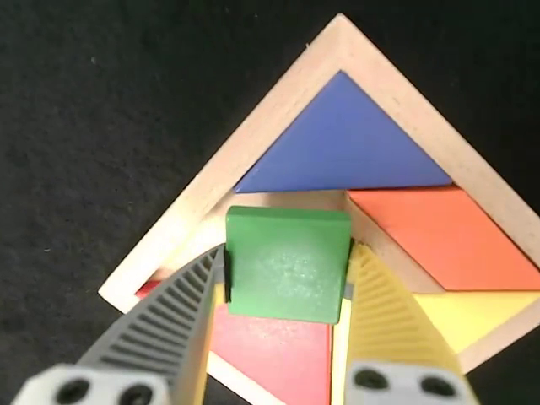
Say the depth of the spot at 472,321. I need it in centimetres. The spot at 472,321 sits about 13.3 centimetres away.
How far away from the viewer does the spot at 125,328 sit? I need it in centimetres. Roughly 8.8 centimetres from the viewpoint.
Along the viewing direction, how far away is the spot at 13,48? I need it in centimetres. The spot at 13,48 sits about 11.2 centimetres away.
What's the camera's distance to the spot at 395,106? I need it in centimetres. Roughly 10.8 centimetres.
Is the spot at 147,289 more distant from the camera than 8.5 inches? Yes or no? No
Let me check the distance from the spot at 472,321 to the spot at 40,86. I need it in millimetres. They're about 159 millimetres apart.
